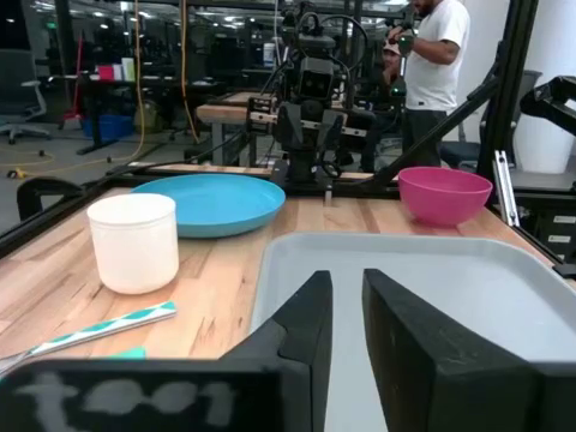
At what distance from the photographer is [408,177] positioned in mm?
715

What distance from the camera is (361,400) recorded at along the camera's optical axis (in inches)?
11.49

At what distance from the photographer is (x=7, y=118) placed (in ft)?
14.887

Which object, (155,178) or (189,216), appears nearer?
(189,216)

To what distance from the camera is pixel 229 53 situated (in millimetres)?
3949

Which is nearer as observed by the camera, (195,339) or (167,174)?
(195,339)

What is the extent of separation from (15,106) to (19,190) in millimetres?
4661

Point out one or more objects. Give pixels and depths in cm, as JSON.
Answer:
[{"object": "tray", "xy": [433, 288], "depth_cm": 44.7}]

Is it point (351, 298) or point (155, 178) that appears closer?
point (351, 298)

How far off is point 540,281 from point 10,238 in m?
0.671

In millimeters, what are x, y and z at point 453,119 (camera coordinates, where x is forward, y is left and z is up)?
(706, -309, 181)

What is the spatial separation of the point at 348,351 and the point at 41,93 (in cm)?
531.7

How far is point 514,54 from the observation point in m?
0.658

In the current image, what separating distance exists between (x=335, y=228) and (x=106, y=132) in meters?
4.400

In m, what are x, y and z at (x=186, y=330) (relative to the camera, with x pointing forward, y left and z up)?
(0.368, 0.094, -0.107)

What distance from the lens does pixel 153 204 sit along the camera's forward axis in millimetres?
424

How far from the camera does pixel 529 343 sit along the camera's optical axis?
35.6cm

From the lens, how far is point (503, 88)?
68.1 cm
